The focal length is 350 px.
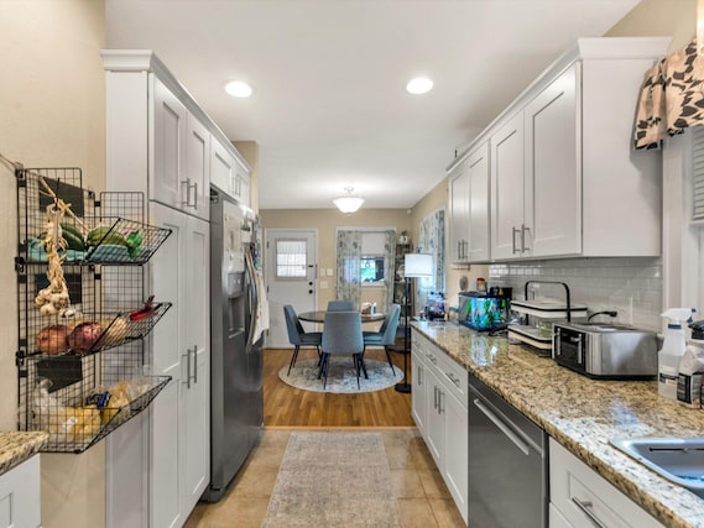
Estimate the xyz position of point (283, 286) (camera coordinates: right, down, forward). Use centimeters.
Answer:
(-127, 41, 639)

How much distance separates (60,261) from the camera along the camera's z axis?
97cm

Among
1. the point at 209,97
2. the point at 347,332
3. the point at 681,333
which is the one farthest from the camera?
the point at 347,332

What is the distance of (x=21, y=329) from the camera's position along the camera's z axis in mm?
996

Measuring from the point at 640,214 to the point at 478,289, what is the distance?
176cm

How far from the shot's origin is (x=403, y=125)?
2.78 metres

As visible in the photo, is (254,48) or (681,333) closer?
(681,333)

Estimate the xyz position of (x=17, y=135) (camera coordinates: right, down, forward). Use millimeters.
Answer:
(-1012, -390, 1005)

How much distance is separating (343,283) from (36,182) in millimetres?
5428

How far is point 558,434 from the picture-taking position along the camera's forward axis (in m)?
1.00

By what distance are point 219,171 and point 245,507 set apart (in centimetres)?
202

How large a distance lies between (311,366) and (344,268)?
2069mm

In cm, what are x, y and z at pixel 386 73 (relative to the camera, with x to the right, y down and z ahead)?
(20, -111, 204)

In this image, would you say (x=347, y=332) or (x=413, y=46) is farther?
(x=347, y=332)

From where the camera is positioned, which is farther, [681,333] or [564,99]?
[564,99]

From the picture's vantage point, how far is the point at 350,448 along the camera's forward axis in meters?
2.67

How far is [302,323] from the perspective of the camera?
252 inches

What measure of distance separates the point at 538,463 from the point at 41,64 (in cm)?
206

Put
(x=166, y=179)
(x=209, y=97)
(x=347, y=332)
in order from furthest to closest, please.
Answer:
(x=347, y=332), (x=209, y=97), (x=166, y=179)

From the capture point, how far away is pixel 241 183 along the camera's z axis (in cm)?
269

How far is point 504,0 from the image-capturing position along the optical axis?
1517 millimetres

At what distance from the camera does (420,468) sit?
95.7 inches

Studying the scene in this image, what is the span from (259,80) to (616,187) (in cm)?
194
